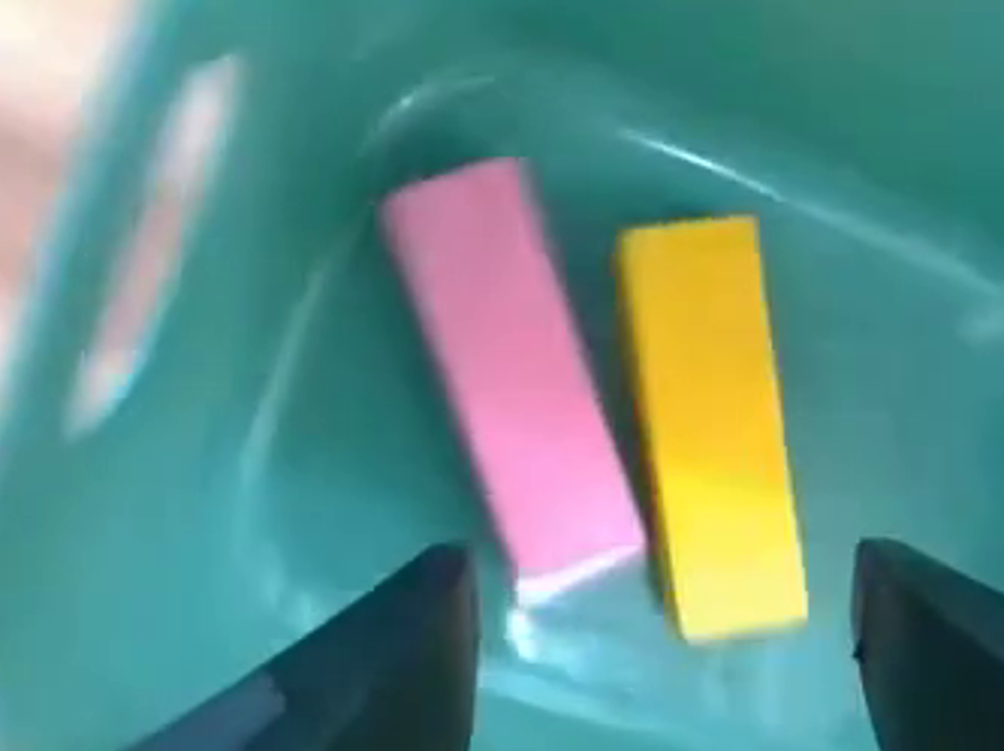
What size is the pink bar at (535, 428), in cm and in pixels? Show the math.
Actual size ≈ 7.1 cm
Edge pixels: (445, 177), (587, 574)
Apparent size = √((587 − 445)² + (574 − 177)²) = 422 px
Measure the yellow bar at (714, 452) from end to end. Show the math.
Actual size ≈ 7.3 cm
Edge pixels: (683, 225), (740, 634)
Apparent size = √((740 − 683)² + (634 − 225)²) = 413 px
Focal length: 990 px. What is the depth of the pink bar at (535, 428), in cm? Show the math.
Distance = focal length × actual size / apparent size = 990 × 7.1 / 422 = 16.7 cm
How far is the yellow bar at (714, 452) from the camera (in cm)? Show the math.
Distance = focal length × actual size / apparent size = 990 × 7.3 / 413 = 17.5 cm
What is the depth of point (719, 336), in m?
0.173
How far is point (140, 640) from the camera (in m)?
0.152
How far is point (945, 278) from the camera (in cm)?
19.8
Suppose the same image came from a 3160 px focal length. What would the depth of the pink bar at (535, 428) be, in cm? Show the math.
Distance = focal length × actual size / apparent size = 3160 × 7.1 / 422 = 53.2 cm
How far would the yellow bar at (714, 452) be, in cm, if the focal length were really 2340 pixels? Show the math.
Distance = focal length × actual size / apparent size = 2340 × 7.3 / 413 = 41.4 cm
